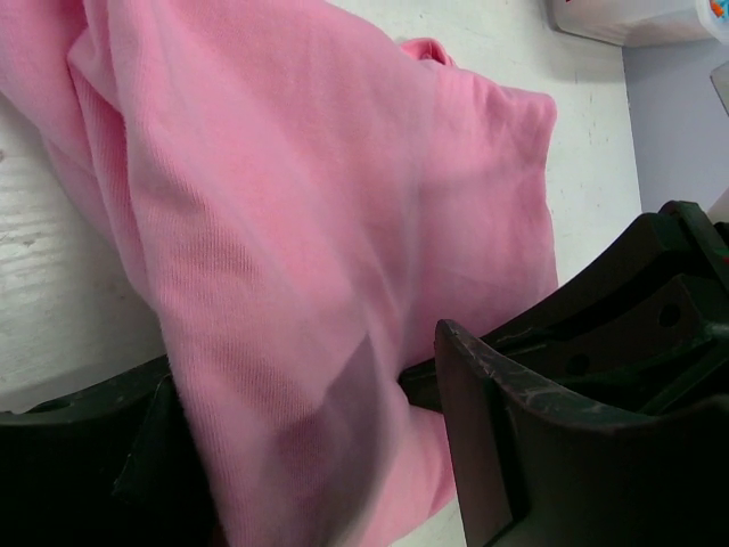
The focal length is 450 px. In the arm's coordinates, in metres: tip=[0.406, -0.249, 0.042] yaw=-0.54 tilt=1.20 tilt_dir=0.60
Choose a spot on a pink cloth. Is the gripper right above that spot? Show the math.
Pink cloth: at (310, 190)
Where the gripper would land: (339, 328)
Gap right in the image: about -0.006 m
Gap up in the image: about 0.048 m
Image right, in the arm's axes = (cos(yaw), sin(yaw)) = (cos(-0.54), sin(-0.54)) = (0.858, -0.514)
Image up, in the arm's axes = (-sin(yaw), cos(yaw)) = (0.514, 0.858)
Move = gap right * image right + gap up * image up = -0.006 * (0.858, -0.514) + 0.048 * (0.514, 0.858) = (0.020, 0.044) m
Goal = tip + move = (0.406, -0.249) + (0.020, 0.044) = (0.426, -0.205) m
Distance to move = sqrt(0.020^2 + 0.044^2) = 0.048 m
Lined up (within 0.02 m)? 0.048 >= 0.02, so no
